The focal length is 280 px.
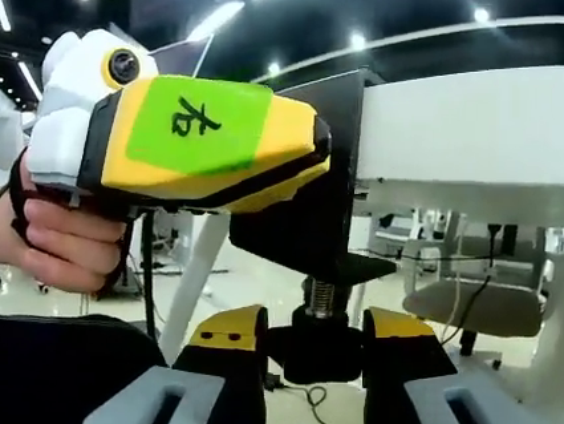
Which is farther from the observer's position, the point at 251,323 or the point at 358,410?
the point at 358,410

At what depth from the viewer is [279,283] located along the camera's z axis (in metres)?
2.173

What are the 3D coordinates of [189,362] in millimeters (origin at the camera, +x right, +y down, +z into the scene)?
(-28, 45, 71)

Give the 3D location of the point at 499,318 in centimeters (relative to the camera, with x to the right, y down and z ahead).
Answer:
(62.5, 35.0, 60.8)

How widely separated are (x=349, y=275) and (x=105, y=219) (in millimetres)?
119

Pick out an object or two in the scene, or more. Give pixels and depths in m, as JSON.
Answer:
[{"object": "bench", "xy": [544, 140], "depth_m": 0.033}, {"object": "clamp", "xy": [308, 219], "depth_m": 0.071}, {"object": "white desk", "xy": [518, 140], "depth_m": 0.037}]

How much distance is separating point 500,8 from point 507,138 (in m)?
3.288

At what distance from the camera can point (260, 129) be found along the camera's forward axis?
0.050 m

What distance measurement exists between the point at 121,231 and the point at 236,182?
4.34 inches

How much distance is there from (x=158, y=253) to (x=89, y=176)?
2219 millimetres

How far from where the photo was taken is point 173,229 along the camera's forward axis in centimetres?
201.2

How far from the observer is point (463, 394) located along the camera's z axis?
0.048 metres

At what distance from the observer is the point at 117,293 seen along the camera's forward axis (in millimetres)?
1412

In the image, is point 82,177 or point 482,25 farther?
point 482,25

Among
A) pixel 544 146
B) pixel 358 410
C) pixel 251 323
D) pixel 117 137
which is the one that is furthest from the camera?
pixel 358 410

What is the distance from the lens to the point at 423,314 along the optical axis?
0.792 metres

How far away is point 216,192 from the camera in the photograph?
65 millimetres

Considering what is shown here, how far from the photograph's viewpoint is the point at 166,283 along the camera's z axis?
69.09 inches
